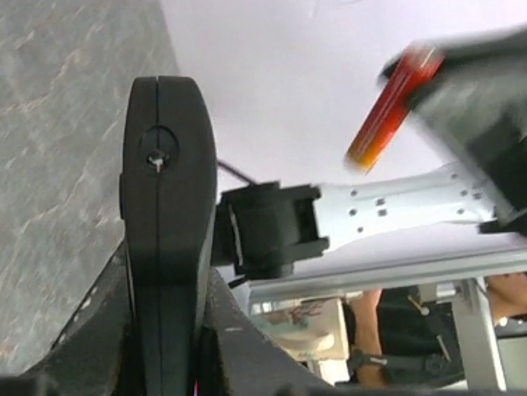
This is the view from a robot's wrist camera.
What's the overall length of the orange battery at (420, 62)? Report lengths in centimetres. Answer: 4.2
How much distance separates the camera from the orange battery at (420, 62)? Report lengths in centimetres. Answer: 15.8
